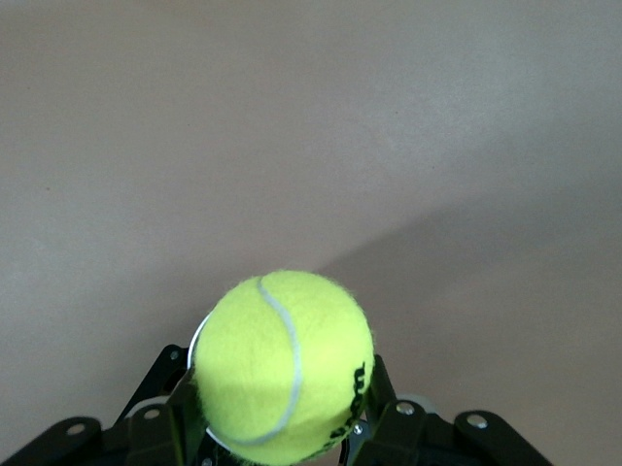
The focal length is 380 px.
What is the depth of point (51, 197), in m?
0.349
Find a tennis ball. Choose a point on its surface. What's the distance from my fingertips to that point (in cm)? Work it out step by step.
Where the fingertips would meet: pixel (288, 371), depth ≈ 16.4 cm
Tennis ball: pixel (284, 353), depth ≈ 12.0 cm
Forward = object depth − fingertip depth = 12.0 − 16.4 = -4.4 cm
Right of the fingertips ≈ 0.1 cm
Down from the fingertips ≈ -2.2 cm
Distance = √(forward² + right² + down²) = √((-4.4)² + 0.1² + (-2.2)²) = 4.9 cm
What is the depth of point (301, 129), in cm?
35.5
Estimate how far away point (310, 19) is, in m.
0.347
